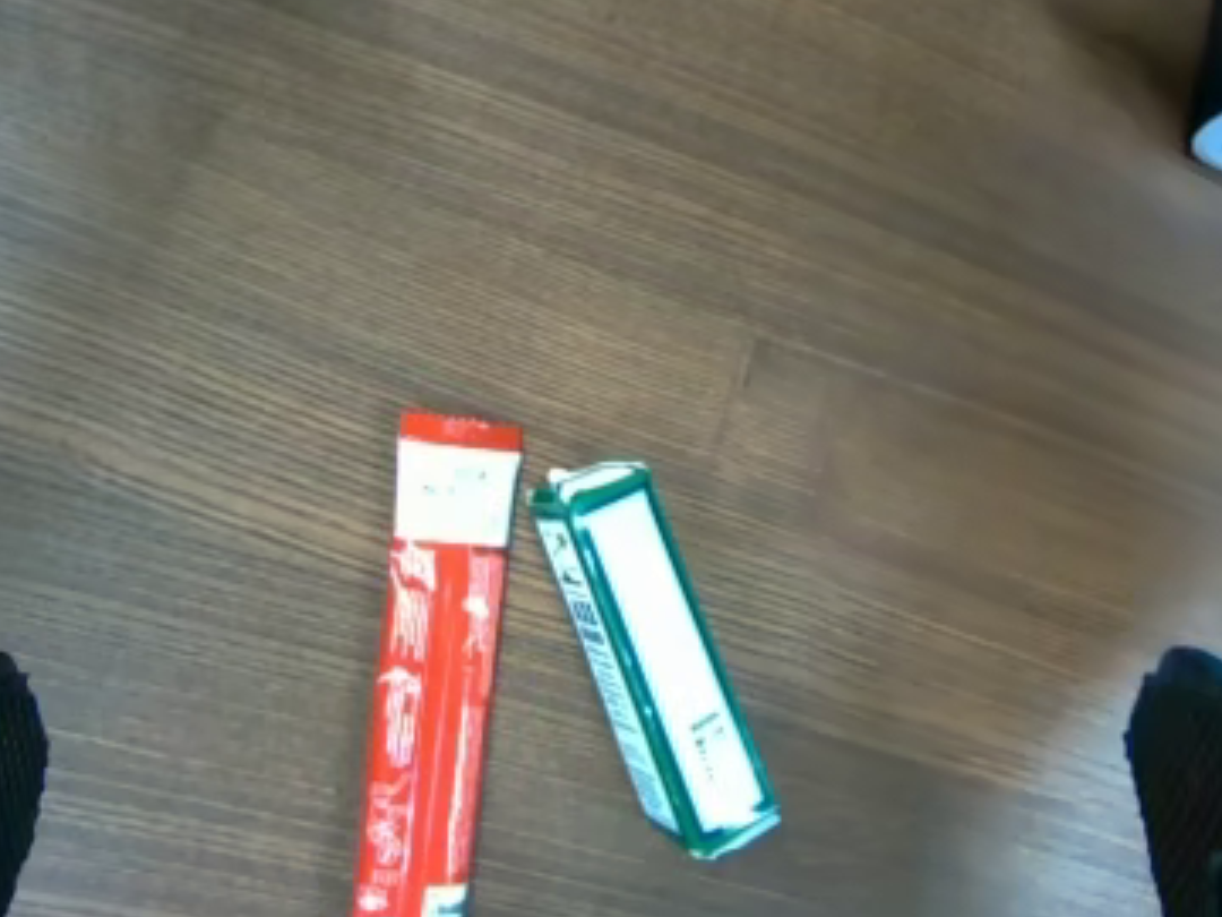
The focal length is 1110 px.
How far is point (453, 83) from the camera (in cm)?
31.2
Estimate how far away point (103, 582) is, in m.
0.267
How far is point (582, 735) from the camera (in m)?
0.295
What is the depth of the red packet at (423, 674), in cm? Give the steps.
Physical size ≈ 2.8 cm
Endpoints: (379, 670), (490, 681)
Size in pixels = √((490 - 379)² + (681 - 670)²) = 112 px
Depth = focal length × physical size / size in pixels = 1110 × 2.8 / 112 = 27.8 cm
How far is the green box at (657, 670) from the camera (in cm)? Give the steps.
Physical size ≈ 9.9 cm
Endpoints: (580, 472), (728, 852)
Size in pixels = √((728 - 580)² + (852 - 472)²) = 408 px
Depth = focal length × physical size / size in pixels = 1110 × 9.9 / 408 = 26.9 cm
